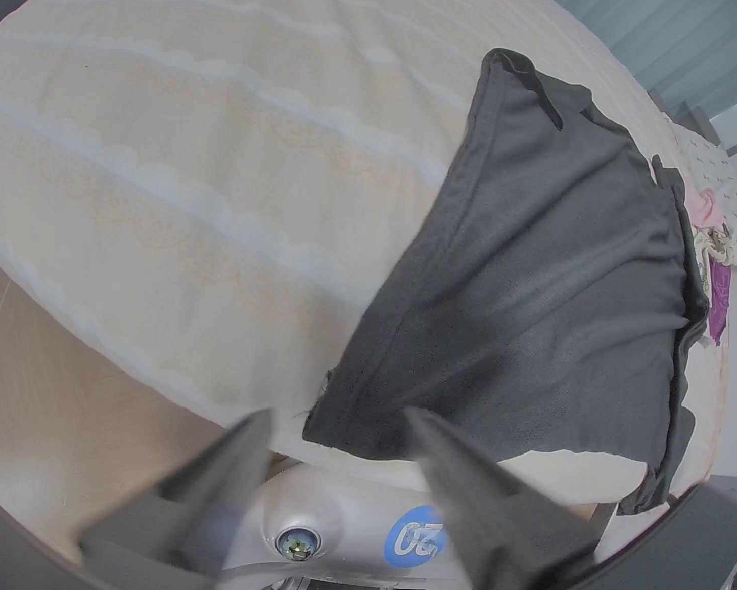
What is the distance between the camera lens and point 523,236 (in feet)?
0.463

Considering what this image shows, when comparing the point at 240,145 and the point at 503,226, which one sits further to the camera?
the point at 503,226

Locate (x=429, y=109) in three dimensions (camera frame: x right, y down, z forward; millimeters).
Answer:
(41, -114, 141)

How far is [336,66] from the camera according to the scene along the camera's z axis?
4.99 inches

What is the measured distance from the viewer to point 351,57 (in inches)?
5.16

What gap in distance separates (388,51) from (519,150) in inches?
4.53

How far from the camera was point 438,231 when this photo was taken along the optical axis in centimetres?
12.5

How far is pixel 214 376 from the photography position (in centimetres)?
9.2

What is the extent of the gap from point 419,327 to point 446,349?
0.63 inches

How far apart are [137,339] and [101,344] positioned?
0.023 m

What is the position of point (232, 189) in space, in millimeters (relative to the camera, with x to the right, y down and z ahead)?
(-59, -46, 100)

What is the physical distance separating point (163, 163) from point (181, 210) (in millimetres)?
29

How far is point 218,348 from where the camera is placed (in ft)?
0.303

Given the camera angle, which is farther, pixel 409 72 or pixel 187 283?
pixel 409 72

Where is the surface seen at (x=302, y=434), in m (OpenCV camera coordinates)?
(-0.026, 0.057, 0.097)

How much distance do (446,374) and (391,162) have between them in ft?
0.348

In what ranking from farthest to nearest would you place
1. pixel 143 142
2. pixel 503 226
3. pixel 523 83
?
1. pixel 523 83
2. pixel 503 226
3. pixel 143 142

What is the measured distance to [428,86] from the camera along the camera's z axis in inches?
5.76

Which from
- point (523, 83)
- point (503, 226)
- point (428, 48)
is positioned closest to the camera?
point (503, 226)

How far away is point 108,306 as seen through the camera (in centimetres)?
8.0

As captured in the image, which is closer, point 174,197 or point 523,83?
point 174,197

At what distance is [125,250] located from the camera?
8.3cm

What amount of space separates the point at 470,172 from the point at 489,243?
0.141 ft
